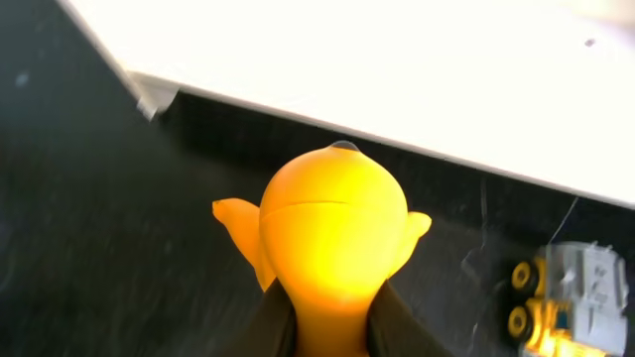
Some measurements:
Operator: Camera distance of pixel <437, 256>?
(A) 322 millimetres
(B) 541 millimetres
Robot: A
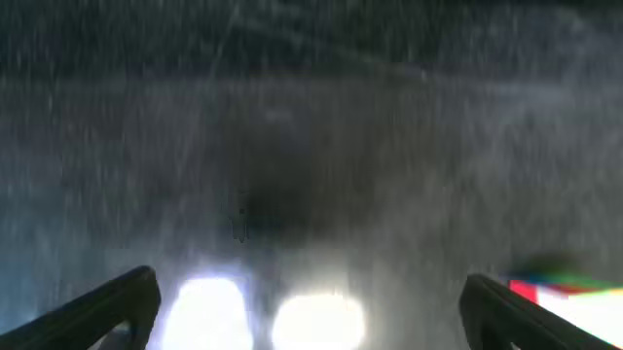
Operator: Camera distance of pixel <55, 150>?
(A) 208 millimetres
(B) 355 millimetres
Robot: A
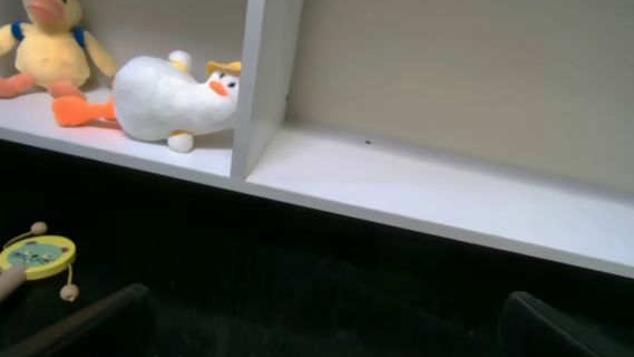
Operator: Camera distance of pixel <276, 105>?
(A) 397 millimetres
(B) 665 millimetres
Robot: A
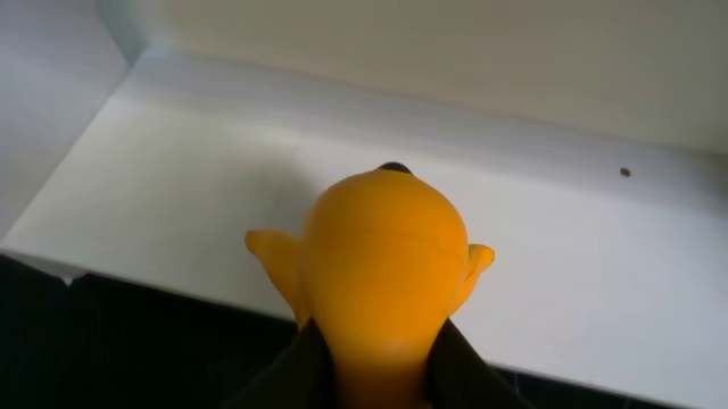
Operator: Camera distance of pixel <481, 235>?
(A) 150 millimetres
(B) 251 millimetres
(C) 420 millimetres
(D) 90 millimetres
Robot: B
